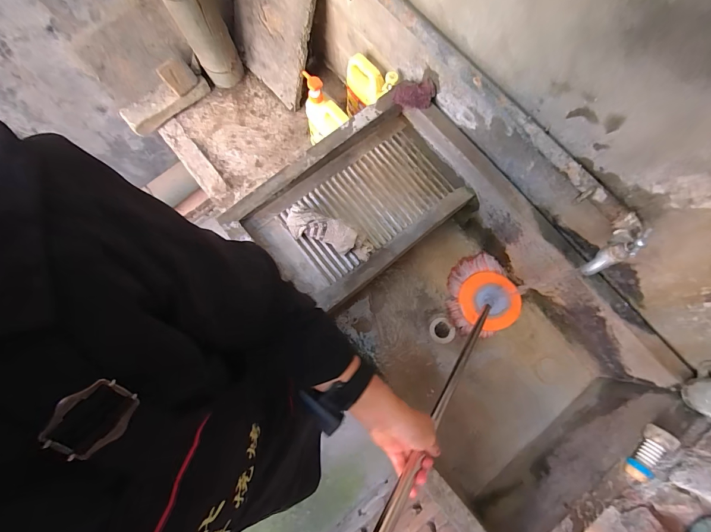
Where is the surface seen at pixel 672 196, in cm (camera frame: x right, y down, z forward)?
(43.0, -9.5, 45.2)

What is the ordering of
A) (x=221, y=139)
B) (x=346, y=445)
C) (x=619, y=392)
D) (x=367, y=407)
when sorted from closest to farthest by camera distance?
(x=367, y=407) → (x=619, y=392) → (x=221, y=139) → (x=346, y=445)

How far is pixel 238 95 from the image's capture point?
39.15 inches

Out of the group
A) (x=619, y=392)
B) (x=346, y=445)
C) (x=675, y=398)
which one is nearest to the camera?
(x=675, y=398)

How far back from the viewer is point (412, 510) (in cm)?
98.7

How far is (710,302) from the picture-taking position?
1.672 ft

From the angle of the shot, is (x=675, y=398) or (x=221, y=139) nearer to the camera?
(x=675, y=398)

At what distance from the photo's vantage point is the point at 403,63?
2.345 ft

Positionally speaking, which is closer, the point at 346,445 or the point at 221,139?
the point at 221,139

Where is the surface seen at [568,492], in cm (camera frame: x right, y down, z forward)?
(39.5, 42.0, 61.8)

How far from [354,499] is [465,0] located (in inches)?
58.75

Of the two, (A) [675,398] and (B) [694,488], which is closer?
(B) [694,488]

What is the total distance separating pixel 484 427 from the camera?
2.700 feet

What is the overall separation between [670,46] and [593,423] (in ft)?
2.29

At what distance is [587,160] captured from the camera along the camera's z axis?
0.52 meters

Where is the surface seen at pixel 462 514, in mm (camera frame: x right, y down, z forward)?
(185, 432, 580)

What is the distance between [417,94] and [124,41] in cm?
72.7

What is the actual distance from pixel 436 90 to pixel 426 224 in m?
0.28

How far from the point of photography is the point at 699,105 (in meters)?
0.36

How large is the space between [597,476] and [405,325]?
459 millimetres

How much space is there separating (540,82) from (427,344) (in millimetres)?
594

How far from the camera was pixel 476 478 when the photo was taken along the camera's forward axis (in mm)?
783

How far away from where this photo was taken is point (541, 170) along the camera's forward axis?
2.019ft
